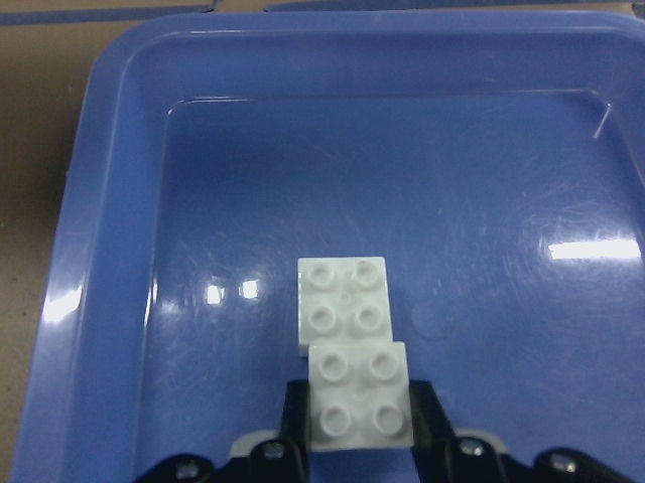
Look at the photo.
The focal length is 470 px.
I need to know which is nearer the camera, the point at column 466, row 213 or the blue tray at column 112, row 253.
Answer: the blue tray at column 112, row 253
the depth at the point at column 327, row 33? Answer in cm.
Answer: 21.0 centimetres
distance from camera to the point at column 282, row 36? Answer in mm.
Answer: 209 millimetres
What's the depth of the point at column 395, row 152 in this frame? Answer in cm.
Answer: 21.9 centimetres
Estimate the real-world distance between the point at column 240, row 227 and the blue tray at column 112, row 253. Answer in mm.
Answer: 51 millimetres
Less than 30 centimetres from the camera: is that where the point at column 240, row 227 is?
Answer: yes
